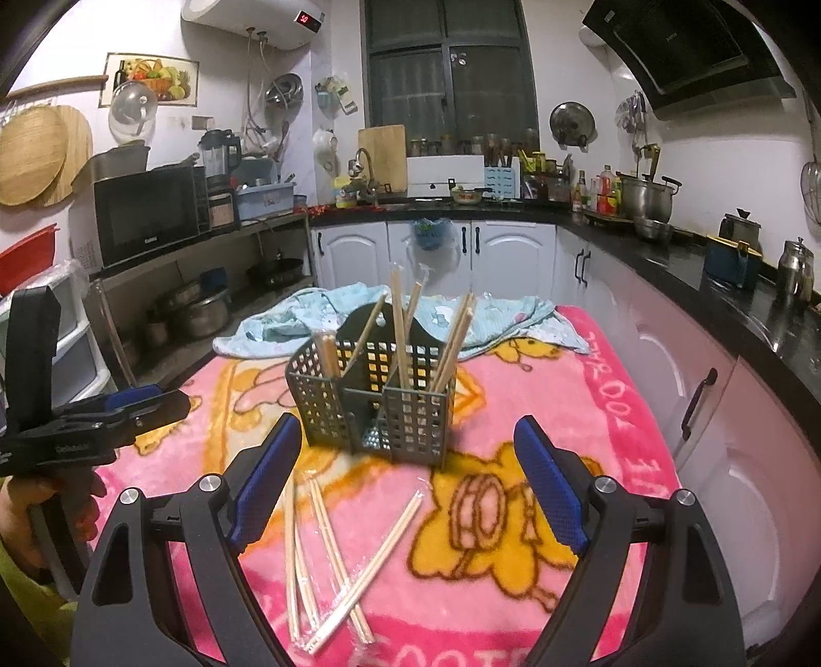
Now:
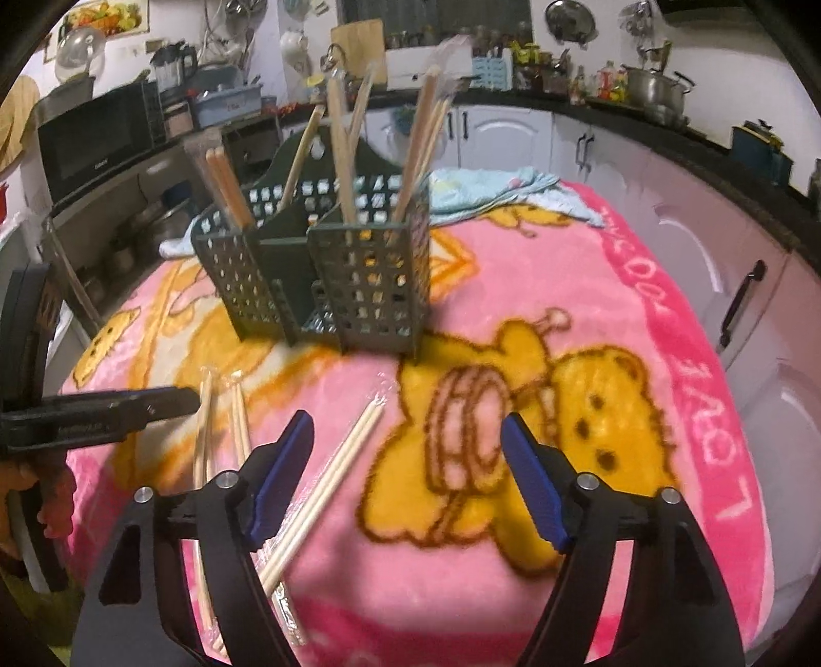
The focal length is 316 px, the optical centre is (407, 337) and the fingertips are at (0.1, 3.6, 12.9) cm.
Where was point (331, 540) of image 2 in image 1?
[390, 578]
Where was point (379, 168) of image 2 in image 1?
[424, 340]
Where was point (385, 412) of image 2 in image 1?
[423, 503]
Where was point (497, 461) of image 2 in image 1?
[495, 531]
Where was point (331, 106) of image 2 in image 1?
[393, 289]
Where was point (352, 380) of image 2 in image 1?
[400, 482]
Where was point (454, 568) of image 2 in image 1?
[468, 592]
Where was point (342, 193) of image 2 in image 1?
[399, 360]
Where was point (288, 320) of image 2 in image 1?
[354, 439]
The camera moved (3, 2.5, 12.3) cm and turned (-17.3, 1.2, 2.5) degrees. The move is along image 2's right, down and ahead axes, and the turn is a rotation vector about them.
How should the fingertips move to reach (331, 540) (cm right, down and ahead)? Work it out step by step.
Same point in image 1: (390, 578)
Lens distortion: too large to triangulate
Depth ≈ 14.4 cm
Right of the camera ≈ -4.2 cm
Down from the camera ≈ 11.2 cm
Offset = (right, down, depth) - fingertips = (-4.2, 11.2, 14.4) - (0.1, 3.6, 12.9) = (-4.3, 7.6, 1.5) cm
Is that point where the fingertips would close? no
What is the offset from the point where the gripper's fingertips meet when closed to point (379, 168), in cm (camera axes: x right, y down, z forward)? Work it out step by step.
Same point in image 1: (424, 340)
Lens distortion: too large to triangulate
Depth ≈ 20.8 cm
Right of the camera ≈ -2.0 cm
Down from the camera ≈ -12.5 cm
Offset = (right, down, depth) - fingertips = (-2.0, -12.5, 20.8) - (0.1, 3.6, 12.9) = (-2.1, -16.1, 7.9) cm
Is that point where the fingertips would close? no
